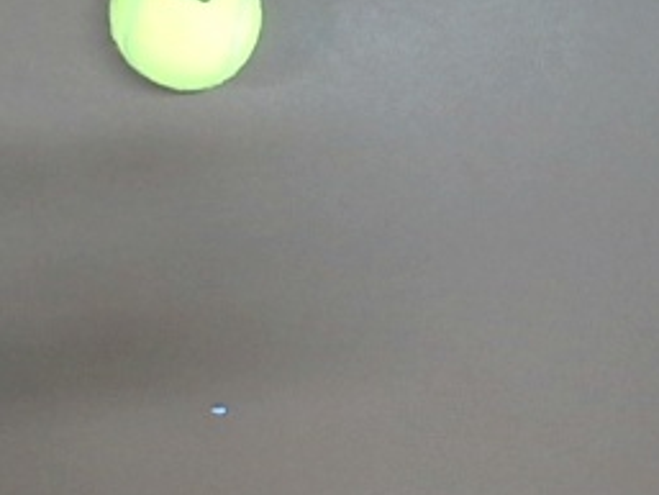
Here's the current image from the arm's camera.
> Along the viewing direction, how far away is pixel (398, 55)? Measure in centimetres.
49
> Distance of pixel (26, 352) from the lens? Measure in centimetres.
50
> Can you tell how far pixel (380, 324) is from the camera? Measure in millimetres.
512
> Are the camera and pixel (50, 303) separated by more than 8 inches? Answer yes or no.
yes
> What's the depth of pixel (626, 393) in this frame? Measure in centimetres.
53
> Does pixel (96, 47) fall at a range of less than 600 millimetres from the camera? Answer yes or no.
yes
